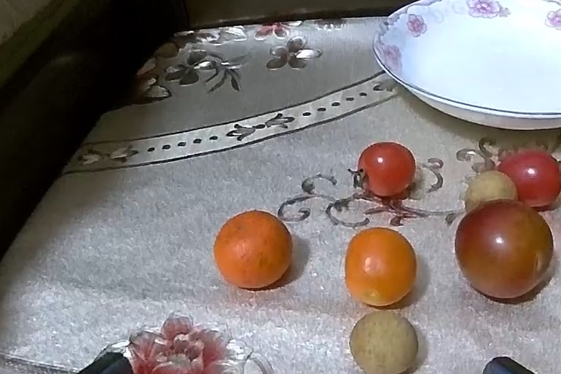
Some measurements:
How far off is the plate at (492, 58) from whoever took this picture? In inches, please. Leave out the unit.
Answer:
14.1
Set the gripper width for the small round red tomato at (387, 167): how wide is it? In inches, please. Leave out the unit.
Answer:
1.2
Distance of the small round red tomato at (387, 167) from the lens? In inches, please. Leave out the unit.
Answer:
10.6
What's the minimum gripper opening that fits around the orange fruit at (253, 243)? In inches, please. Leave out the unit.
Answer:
1.4
